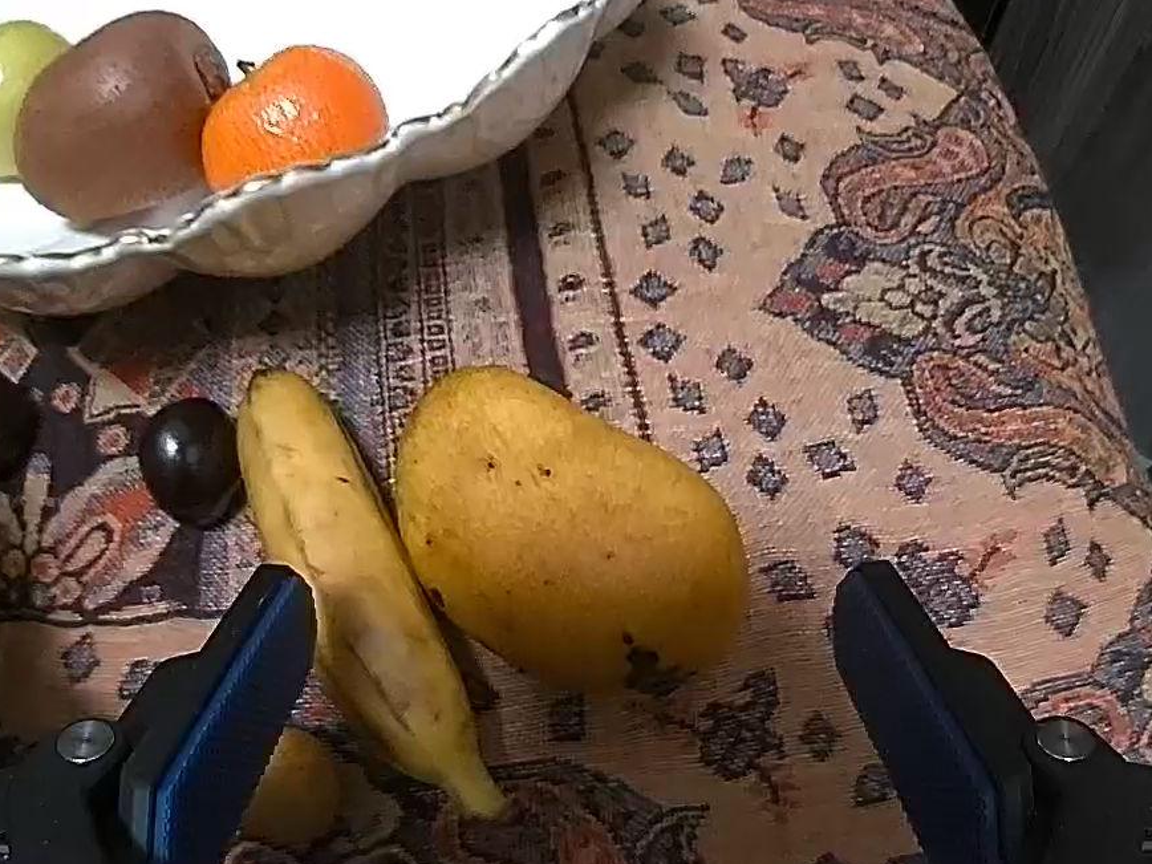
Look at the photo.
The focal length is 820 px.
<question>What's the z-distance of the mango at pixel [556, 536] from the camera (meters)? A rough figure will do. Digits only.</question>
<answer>0.14</answer>
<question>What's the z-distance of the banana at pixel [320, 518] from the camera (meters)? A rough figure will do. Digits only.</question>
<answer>0.15</answer>
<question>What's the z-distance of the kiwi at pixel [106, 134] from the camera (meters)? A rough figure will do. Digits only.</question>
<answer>0.17</answer>
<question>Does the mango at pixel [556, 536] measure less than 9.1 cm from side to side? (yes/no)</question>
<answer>yes</answer>
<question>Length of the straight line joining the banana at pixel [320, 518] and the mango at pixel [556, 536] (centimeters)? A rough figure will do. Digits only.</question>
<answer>5</answer>
